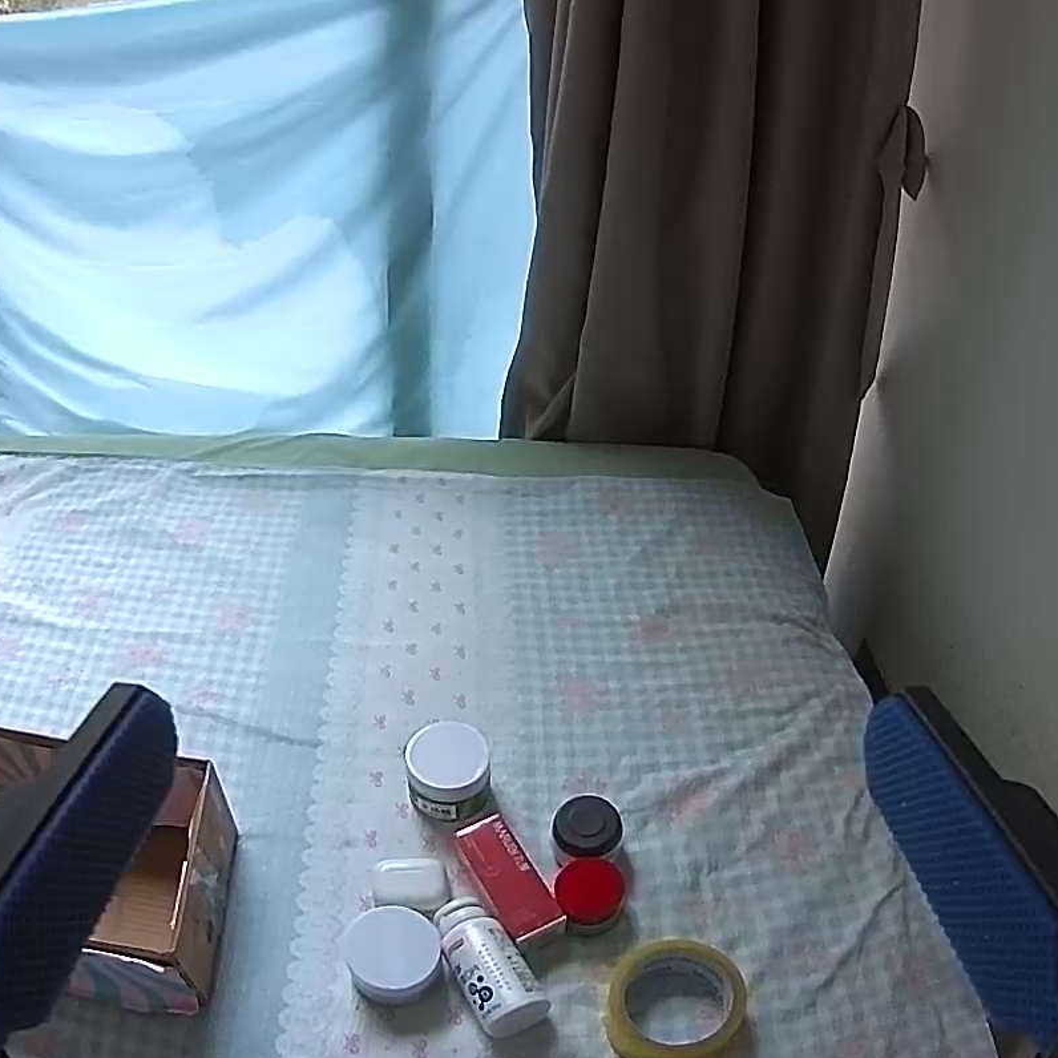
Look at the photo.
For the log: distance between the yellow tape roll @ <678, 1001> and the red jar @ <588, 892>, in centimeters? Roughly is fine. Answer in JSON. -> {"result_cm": 11}
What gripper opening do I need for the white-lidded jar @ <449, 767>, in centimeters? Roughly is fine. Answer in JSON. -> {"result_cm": 7}
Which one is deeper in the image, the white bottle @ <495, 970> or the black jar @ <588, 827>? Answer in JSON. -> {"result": "black jar"}
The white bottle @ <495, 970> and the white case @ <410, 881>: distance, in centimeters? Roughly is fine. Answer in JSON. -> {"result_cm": 12}
